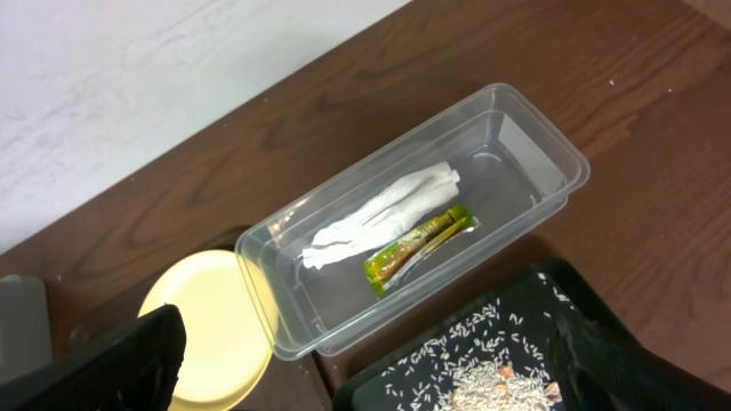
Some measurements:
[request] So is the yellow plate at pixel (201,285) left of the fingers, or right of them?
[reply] Left
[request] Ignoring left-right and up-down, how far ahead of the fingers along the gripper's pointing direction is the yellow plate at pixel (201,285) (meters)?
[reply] 0.311 m
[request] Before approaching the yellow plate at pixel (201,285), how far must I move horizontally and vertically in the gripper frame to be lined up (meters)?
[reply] Left by 0.207 m and down by 0.219 m
